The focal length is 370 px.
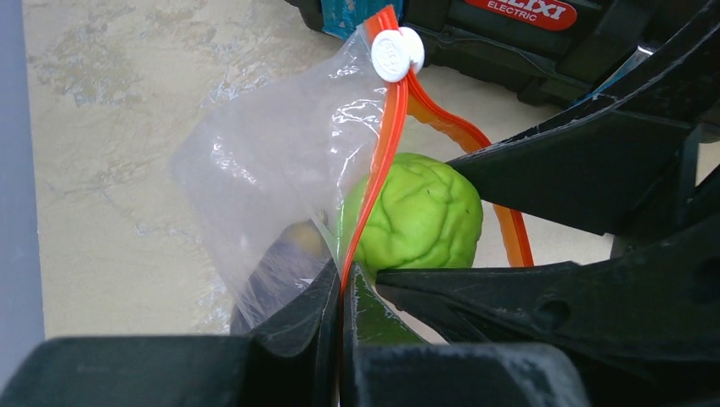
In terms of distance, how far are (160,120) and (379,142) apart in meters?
0.347

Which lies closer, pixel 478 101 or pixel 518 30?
pixel 518 30

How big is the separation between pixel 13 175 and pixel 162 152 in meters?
0.164

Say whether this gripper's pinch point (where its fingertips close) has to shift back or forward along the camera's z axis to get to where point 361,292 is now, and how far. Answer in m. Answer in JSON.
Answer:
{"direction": "back", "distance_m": 0.044}

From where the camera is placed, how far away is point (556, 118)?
0.135m

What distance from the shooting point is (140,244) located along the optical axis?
1.222 feet

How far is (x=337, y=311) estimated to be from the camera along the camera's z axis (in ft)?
0.322

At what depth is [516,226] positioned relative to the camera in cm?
18.3

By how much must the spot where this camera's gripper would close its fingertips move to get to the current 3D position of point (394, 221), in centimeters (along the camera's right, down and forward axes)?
(1.9, -1.8, -0.9)

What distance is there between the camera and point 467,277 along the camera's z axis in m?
0.109

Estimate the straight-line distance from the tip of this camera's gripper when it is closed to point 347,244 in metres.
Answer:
0.022

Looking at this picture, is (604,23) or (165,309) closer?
(604,23)

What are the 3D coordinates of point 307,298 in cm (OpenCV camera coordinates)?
(-1.5, 2.5, 10.0)

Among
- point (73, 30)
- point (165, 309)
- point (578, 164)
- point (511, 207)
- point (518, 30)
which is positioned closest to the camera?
point (578, 164)

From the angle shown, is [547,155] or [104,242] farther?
[104,242]

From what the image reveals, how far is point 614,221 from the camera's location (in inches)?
5.69

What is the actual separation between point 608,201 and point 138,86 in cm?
44.0

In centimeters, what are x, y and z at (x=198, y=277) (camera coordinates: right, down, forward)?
(-16.8, 7.3, 36.7)

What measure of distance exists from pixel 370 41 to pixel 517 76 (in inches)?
10.35

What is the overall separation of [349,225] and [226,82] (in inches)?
12.85

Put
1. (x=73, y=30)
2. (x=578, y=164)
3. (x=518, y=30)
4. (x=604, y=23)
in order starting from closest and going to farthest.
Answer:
1. (x=578, y=164)
2. (x=604, y=23)
3. (x=518, y=30)
4. (x=73, y=30)

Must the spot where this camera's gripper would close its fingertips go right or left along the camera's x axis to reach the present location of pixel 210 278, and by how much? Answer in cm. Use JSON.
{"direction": "left", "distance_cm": 14.8}

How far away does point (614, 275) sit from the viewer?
73mm

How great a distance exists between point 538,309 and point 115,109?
1.484ft

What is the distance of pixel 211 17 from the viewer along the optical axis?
398 millimetres

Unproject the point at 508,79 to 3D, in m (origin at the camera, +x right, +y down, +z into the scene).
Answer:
(0.139, -0.122, 0.353)

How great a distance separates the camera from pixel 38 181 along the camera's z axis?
38.3 centimetres
